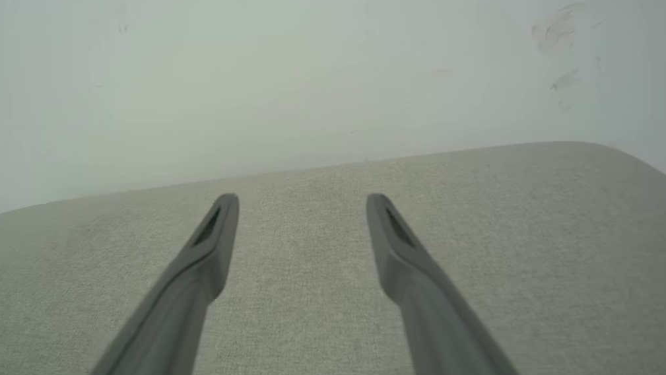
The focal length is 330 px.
How far does the camera sit from the point at (296, 82)? Round it. Write numbers in words.
Answer:
fifty-nine centimetres
From the camera's viewpoint, is the point at (479, 156) closer in than the point at (440, 24)? (yes/no)
Answer:
yes
From the camera's point of view, is the point at (182, 151) more than 30 centimetres away? (yes/no)
Answer:
yes
